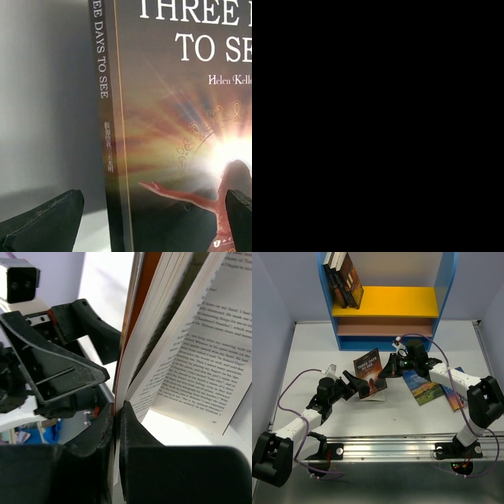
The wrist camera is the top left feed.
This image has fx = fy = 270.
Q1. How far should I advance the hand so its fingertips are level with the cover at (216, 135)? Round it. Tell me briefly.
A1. The approach depth from the fingertips to the cover at (216, 135) is about 3 centimeters.

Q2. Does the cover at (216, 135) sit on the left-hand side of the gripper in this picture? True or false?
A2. false

